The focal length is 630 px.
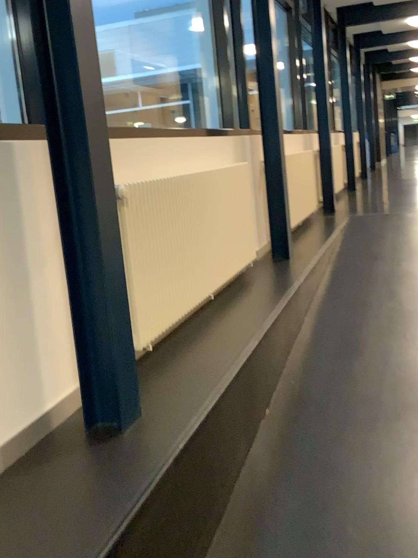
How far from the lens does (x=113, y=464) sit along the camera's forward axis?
6.65 feet

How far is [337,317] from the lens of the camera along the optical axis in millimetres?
4352

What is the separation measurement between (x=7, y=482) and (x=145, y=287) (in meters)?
1.16

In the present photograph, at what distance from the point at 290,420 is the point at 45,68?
1.97 m

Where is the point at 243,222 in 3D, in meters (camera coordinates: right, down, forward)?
(0.25, -0.41, 4.47)

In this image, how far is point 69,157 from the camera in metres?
2.14

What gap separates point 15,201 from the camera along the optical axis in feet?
7.06

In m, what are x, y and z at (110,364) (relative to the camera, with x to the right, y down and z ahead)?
(-0.35, 0.30, 2.21)

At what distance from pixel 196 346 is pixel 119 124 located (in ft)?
3.77

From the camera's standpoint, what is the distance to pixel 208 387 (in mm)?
2544

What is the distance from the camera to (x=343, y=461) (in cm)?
274

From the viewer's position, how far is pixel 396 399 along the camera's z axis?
3194 mm

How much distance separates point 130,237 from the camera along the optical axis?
2.77m

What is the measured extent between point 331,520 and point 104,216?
4.57 feet

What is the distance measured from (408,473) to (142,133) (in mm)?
1989

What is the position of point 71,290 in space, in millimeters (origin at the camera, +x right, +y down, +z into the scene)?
(-480, 39, 2189)

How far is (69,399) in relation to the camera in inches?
96.5

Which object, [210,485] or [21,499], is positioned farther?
[210,485]

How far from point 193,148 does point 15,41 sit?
68.0 inches
